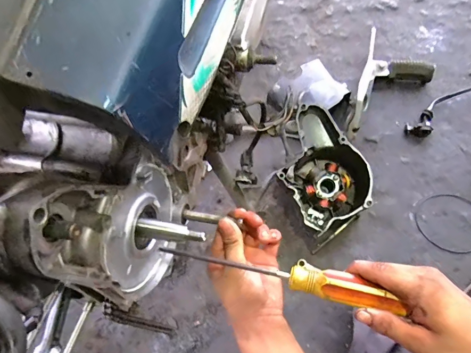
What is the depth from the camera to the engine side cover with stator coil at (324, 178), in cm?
59.7
